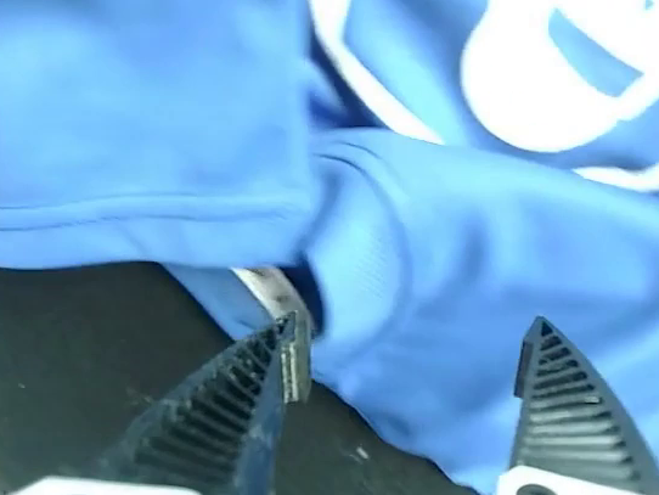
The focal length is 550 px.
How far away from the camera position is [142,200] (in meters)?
0.179

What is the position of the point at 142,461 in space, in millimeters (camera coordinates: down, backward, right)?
(33, -85, -28)

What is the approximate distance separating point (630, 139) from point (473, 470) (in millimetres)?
124

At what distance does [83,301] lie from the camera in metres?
0.194

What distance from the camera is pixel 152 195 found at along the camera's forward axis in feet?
0.588

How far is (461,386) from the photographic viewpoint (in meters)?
0.190

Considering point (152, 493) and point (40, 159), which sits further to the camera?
point (40, 159)

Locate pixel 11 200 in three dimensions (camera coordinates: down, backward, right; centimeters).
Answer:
(-1.5, -17.9, -10.3)

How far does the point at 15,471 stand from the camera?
0.677ft

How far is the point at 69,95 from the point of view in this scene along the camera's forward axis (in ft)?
0.586

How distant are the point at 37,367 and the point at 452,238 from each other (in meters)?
0.152

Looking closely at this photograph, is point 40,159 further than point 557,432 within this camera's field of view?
Yes

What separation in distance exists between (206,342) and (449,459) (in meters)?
0.094

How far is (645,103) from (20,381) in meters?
0.233

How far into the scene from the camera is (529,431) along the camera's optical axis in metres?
0.093

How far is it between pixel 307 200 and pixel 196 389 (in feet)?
0.291

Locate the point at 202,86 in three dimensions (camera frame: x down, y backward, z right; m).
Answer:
(-0.052, -0.178, -0.041)

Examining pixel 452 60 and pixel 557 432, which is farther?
pixel 452 60

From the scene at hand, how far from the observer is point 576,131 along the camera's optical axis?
18.4 centimetres

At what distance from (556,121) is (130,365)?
0.552ft

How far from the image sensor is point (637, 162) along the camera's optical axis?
184mm
